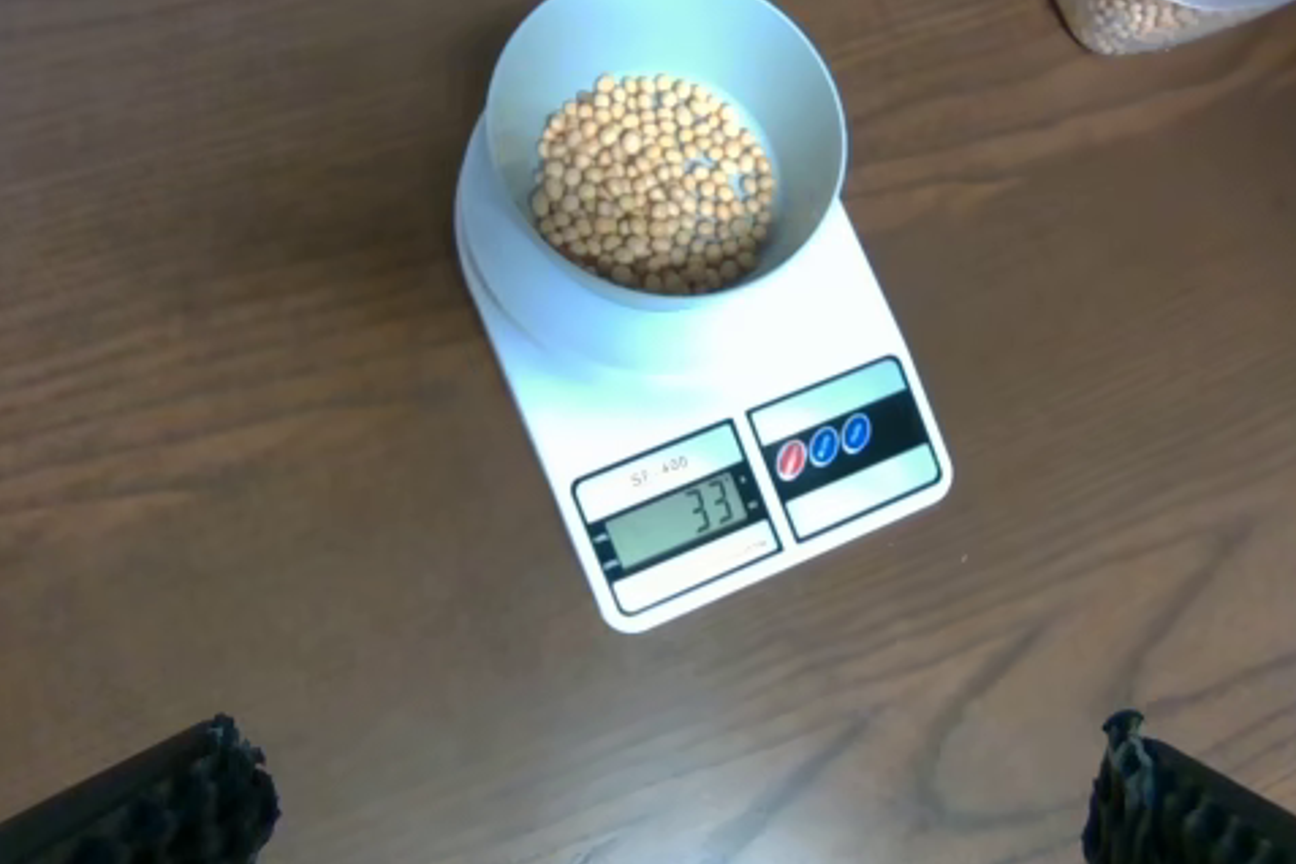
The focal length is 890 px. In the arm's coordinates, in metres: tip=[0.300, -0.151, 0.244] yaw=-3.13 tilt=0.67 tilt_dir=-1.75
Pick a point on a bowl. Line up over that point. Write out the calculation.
Bowl: at (699, 33)
Where the gripper would land: (585, 685)
Error right in the image ≈ 0.030 m
Error up in the image ≈ 0.233 m
Image right, in the arm's axes = (cos(yaw), sin(yaw)) = (cos(-3.13), sin(-3.13)) = (-1.000, -0.012)
Image up, in the arm's axes = (-sin(yaw), cos(yaw)) = (0.012, -1.000)
Move = error right × image right + error up × image up = 0.030 × (-1.000, -0.012) + 0.233 × (0.012, -1.000) = (-0.027, -0.233) m
Goal = tip + move = (0.300, -0.151) + (-0.027, -0.233) = (0.273, -0.384) m
Length of the move = √((-0.027)² + (-0.233)²) = 0.235 m
Lined up to begin with (within 0.02 m)? 0.235 ≥ 0.02, so no
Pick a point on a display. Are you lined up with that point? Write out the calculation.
Display: at (699, 509)
Where the gripper would land: (585, 685)
Error right in the image ≈ 0.041 m
Error up in the image ≈ 0.068 m
Image right, in the arm's axes = (cos(yaw), sin(yaw)) = (cos(-3.13), sin(-3.13)) = (-1.000, -0.012)
Image up, in the arm's axes = (-sin(yaw), cos(yaw)) = (0.012, -1.000)
Move = error right × image right + error up × image up = 0.041 × (-1.000, -0.012) + 0.068 × (0.012, -1.000) = (-0.040, -0.068) m
Goal = tip + move = (0.300, -0.151) + (-0.040, -0.068) = (0.260, -0.219) m
Length of the move = √((-0.040)² + (-0.068)²) = 0.079 m
Lined up (within 0.02 m)? 0.079 ≥ 0.02, so no
